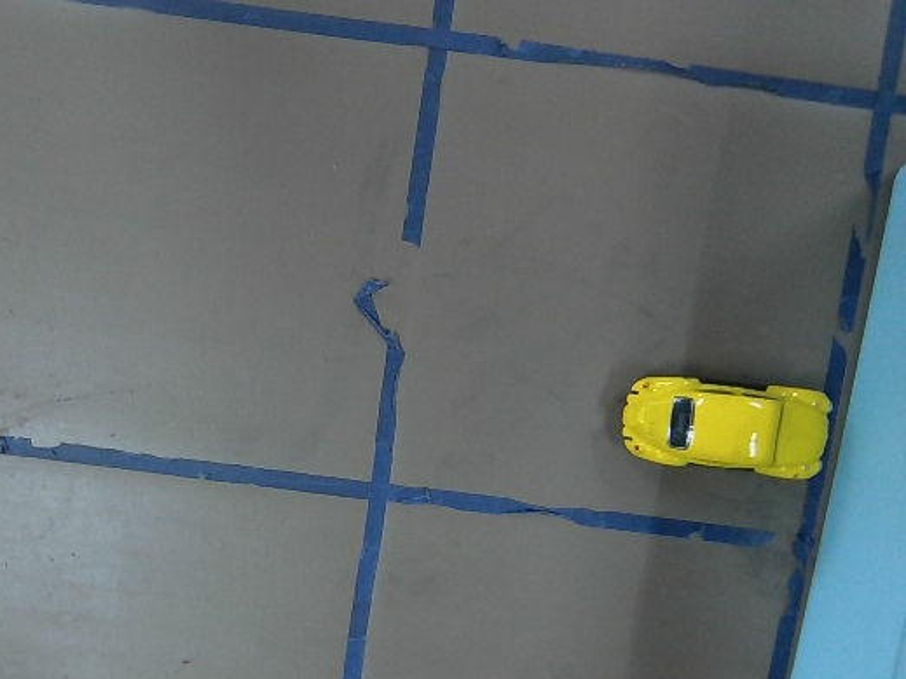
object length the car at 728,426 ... 10.4 cm
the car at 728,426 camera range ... 40.3 cm
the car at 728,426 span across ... 4.1 cm
